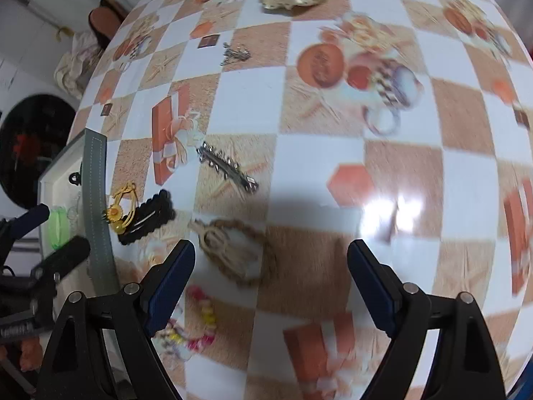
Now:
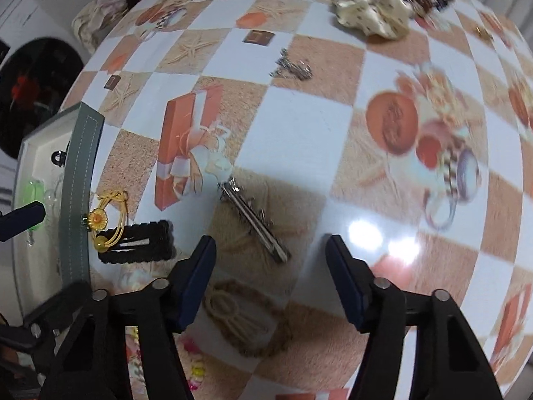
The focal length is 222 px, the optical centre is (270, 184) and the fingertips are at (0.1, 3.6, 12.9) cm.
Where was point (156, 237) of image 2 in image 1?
[159, 206]
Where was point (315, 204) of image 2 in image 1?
[269, 142]
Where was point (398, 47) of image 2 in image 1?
[320, 9]
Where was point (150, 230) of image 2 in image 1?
[154, 203]
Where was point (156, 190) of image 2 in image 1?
[155, 172]
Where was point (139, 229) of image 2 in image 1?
[146, 206]
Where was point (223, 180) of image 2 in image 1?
[200, 146]
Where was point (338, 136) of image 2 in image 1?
[277, 89]
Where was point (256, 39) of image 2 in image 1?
[207, 43]
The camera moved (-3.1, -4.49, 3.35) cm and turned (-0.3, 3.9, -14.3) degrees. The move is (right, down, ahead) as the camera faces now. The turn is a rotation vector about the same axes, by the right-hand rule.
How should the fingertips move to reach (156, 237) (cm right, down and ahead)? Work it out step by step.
In image 1: (159, 206)
Lens distortion: too large to triangulate
Depth ≈ 13.5 cm
Right of the camera ≈ -7.8 cm
Down from the camera ≈ 3.6 cm
From the fingertips = (right, down, depth) − fingertips = (-7.8, 3.6, 13.5) − (0.1, 3.6, 12.9) = (-7.9, 0.0, 0.6) cm
Between the fingers? no
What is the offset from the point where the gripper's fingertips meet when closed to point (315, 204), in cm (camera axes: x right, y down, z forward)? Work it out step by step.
In image 1: (269, 142)
Lens distortion: small
With the camera's turn undone = (269, 142) rotated by (0.3, -3.9, 14.3) degrees = (265, 140)
Shift in y = 140 − 204 = -64 px
Pixels from centre = 140 − 184 = -44 px
Depth = (focal length × move down − pixels from centre × move ahead) / shift = (222 × (-4.49) − (-44) × 3.35) / (-64) = (-996.78 − (-147.4)) / (-64) = -849.38 / (-64) = 13.3 cm
Right of the camera = (x − centre x) × depth / focal length = (315 − 270) × 13.3 / 222 = 2.7 cm
Down from the camera = (y − centre y) × depth / focal length = (204 − 184) × 13.3 / 222 = 1.2 cm
From the fingertips = (right, down, depth) − fingertips = (2.7, 1.2, 13.3) − (0.1, 3.6, 12.9) = (2.6, -2.4, 0.4) cm
Between the fingers? no
